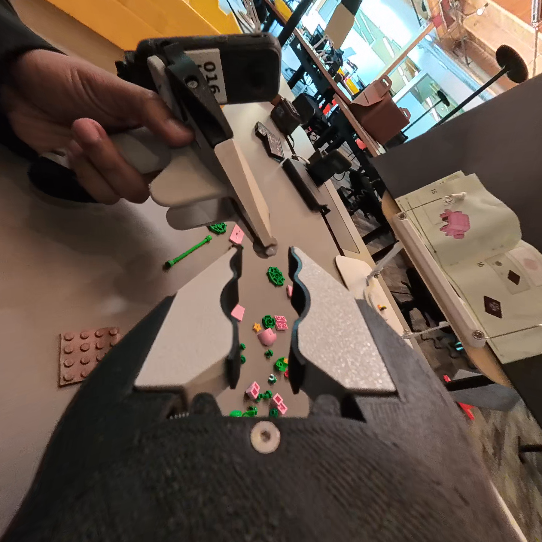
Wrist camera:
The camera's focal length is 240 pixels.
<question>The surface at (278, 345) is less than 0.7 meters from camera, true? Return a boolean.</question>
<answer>true</answer>
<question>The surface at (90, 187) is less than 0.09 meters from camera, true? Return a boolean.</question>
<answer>false</answer>
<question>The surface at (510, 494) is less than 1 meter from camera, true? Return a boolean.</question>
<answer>false</answer>
